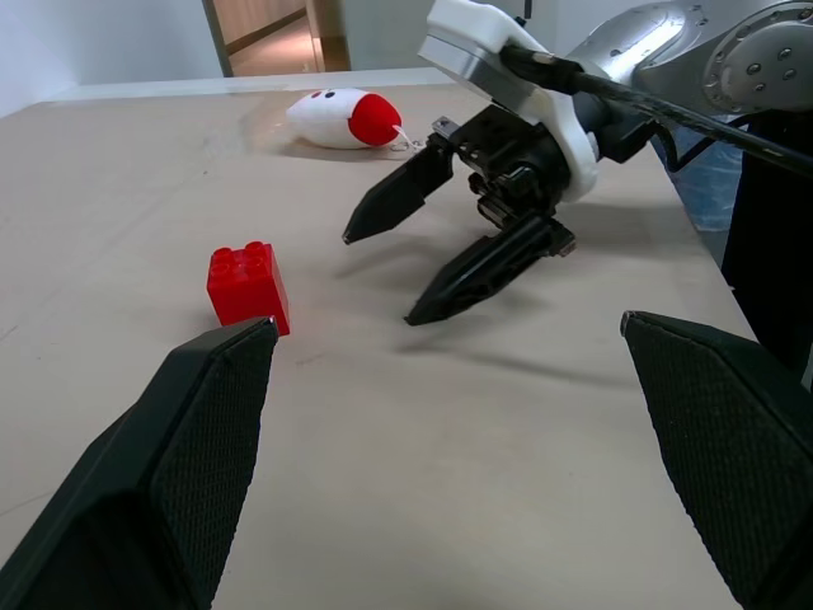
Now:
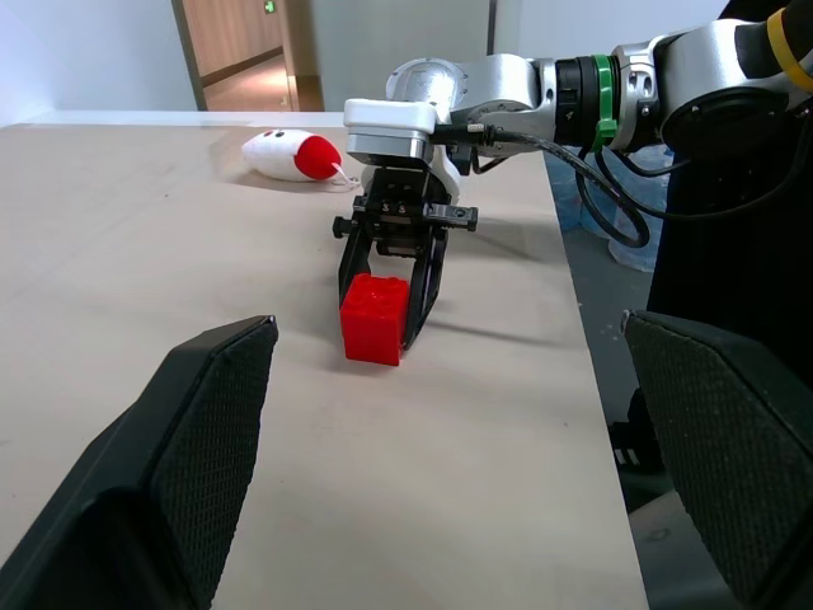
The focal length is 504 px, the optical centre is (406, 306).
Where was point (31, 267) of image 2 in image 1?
[63, 263]
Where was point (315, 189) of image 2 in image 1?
[372, 157]
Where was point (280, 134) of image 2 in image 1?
[330, 94]
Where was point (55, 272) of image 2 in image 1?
[90, 269]
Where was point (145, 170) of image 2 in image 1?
[179, 146]
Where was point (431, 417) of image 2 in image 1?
[579, 451]
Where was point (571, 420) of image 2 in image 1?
hidden
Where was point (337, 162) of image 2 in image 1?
[397, 123]
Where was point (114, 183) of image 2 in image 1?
[147, 162]
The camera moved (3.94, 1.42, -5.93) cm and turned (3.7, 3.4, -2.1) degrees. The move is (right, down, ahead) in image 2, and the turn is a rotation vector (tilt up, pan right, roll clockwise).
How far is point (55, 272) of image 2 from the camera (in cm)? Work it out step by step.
In image 1: (90, 269)
Lens distortion: small
With the camera's turn undone = (90, 269) rotated by (-3.7, -3.4, 2.1) degrees = (49, 288)
Disparity in y = 288 - 272 = 16 px
Pixels from centre = 288 - 306 = -18 px
Depth = (focal length × move down - pixels from centre × move ahead) / disparity = (504 × 1.42 - (-18) × (-5.93)) / 16 = (715.68 - 106.74) / 16 = 608.94 / 16 = 38.1 cm
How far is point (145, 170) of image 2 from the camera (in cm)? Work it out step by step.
In image 1: (179, 146)
Lens distortion: small
With the camera's turn undone = (179, 146) rotated by (-3.7, -3.4, 2.1) degrees = (152, 168)
Disparity in x = 152 - 145 = 7 px, too small to triangulate
Depth ≈ 56.4 cm
